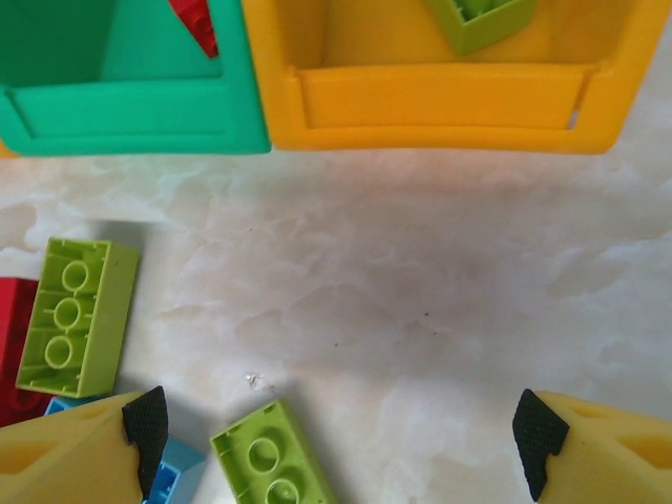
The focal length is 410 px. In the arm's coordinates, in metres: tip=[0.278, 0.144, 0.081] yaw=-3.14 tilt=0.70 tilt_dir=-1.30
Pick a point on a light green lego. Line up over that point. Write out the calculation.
Light green lego: at (275, 462)
Going straight down, the gripper lands at: (377, 385)
Error right in the image ≈ -0.039 m
Error up in the image ≈ -0.029 m
Image right, in the arm's axes = (cos(yaw), sin(yaw)) = (cos(-3.14), sin(-3.14)) = (-1.000, -0.002)
Image up, in the arm's axes = (-sin(yaw), cos(yaw)) = (0.002, -1.000)
Move = error right * image right + error up * image up = -0.039 * (-1.000, -0.002) + (-0.029) * (0.002, -1.000) = (0.039, 0.029) m
Goal = tip + move = (0.278, 0.144) + (0.039, 0.029) = (0.317, 0.173) m
Length of the move = sqrt(0.039^2 + 0.029^2) = 0.049 m
Lined up before the move (within 0.02 m)? 0.049 >= 0.02, so no
